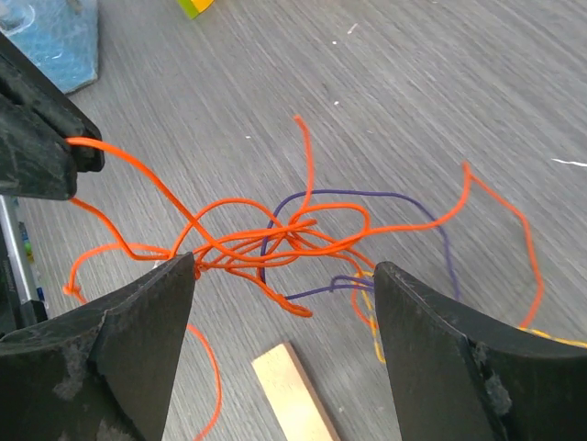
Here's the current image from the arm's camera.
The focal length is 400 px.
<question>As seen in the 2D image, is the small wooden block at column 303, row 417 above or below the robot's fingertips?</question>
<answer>below</answer>
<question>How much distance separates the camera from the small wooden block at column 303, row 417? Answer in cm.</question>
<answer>22.7 cm</answer>
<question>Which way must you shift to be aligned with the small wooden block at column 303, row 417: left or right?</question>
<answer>right</answer>
